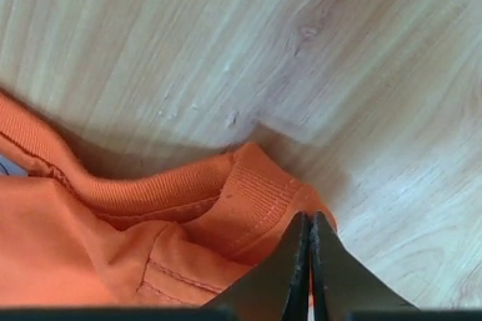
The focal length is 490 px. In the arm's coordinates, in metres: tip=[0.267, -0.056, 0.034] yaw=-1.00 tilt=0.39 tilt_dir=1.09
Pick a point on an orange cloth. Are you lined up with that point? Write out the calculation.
Orange cloth: pixel (63, 235)
Where the gripper would land: (318, 203)
Gap right in the picture ≈ -0.102 m
Gap up in the picture ≈ -0.026 m
Picture right, in the arm's axes = (cos(yaw), sin(yaw)) = (cos(-1.00), sin(-1.00)) = (0.540, -0.841)
Picture up, in the arm's axes = (-sin(yaw), cos(yaw)) = (0.841, 0.540)
Move = gap right × picture right + gap up × picture up = -0.102 × (0.540, -0.841) + (-0.026) × (0.841, 0.540) = (-0.077, 0.072) m
Target = tip + move = (0.267, -0.056) + (-0.077, 0.072) = (0.190, 0.016) m
Distance to move = √((-0.077)² + 0.072²) = 0.105 m
Lined up (within 0.02 m)? 0.105 ≥ 0.02, so no
